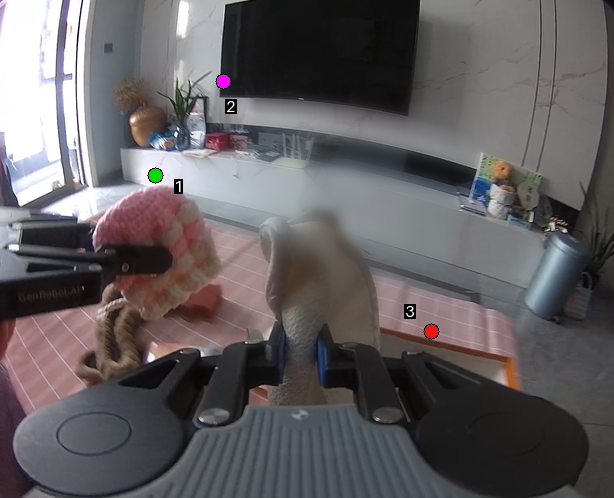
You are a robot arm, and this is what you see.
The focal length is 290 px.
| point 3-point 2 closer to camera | point 3 |
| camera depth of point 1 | 2.1 m |
